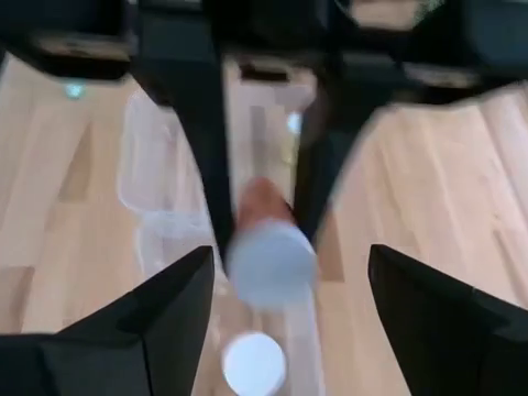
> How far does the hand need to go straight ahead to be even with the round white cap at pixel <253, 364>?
about 14.5 cm
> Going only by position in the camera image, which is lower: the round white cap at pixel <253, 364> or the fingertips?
the round white cap at pixel <253, 364>
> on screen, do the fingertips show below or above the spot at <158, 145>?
below
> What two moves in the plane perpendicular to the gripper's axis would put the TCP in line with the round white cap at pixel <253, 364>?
left: 1.9 cm, down: 19.2 cm
